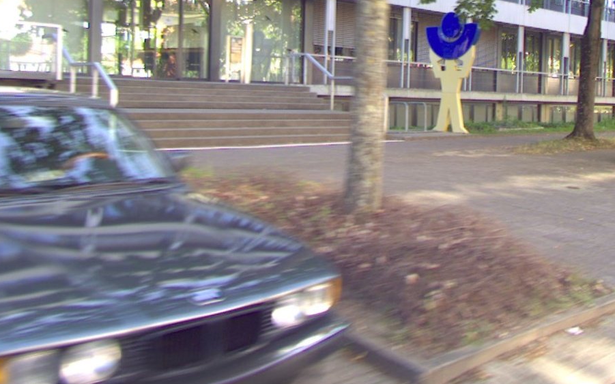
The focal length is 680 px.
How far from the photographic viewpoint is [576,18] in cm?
3135

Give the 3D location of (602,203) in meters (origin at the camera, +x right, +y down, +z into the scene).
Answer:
(3.81, 0.13, 8.74)

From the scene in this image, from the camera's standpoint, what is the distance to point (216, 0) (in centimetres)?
2029

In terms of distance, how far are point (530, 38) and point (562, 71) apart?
8.54ft

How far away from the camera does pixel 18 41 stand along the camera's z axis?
1736cm

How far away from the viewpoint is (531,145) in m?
16.0

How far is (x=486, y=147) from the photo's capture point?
1531cm

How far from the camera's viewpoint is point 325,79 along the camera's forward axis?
21960 mm

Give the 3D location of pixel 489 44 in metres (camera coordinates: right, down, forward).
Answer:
(8.01, -6.22, 29.18)

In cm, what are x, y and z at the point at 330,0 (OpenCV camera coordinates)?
(76, -605, 2168)

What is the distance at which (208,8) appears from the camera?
20.2 metres

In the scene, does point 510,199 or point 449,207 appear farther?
point 510,199

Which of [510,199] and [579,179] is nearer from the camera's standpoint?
[510,199]

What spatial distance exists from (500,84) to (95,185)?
2871 cm

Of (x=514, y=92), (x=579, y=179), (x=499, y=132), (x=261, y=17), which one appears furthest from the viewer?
(x=514, y=92)

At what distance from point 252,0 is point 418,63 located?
8.01 metres

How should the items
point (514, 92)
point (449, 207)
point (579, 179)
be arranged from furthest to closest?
point (514, 92) > point (579, 179) > point (449, 207)

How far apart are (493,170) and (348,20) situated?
1356 cm

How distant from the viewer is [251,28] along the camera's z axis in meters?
19.8

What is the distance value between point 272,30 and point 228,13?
1.74 meters

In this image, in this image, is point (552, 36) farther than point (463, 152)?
Yes

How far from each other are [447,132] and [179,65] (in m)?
8.08

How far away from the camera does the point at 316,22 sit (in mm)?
22826
